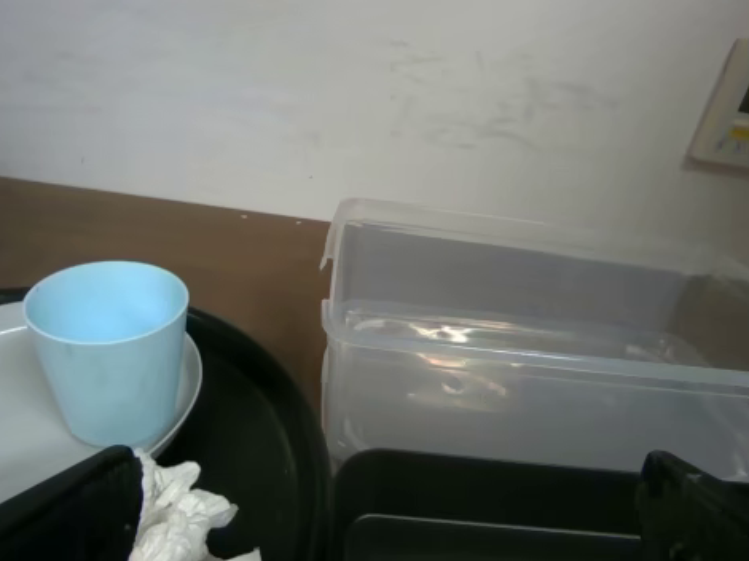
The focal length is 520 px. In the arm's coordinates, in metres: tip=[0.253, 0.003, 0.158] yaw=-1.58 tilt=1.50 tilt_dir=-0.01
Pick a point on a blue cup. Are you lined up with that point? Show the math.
Blue cup: at (109, 308)
Spot straight below the gripper: below the image
Offset right in the image ~ -0.150 m
Offset up in the image ~ 0.187 m
Image right, in the arm's axes = (cos(yaw), sin(yaw)) = (cos(-1.58), sin(-1.58)) = (-0.009, -1.000)
Image up, in the arm's axes = (-sin(yaw), cos(yaw)) = (1.000, -0.009)
Move = offset right * image right + offset up * image up = -0.150 * (-0.009, -1.000) + 0.187 * (1.000, -0.009) = (0.188, 0.148) m
New position = tip + move = (0.253, 0.003) + (0.188, 0.148) = (0.441, 0.151) m
Distance to move = sqrt(0.188**2 + 0.148**2) = 0.239 m
Lined up (within 0.02 m)? 0.239 >= 0.02, so no
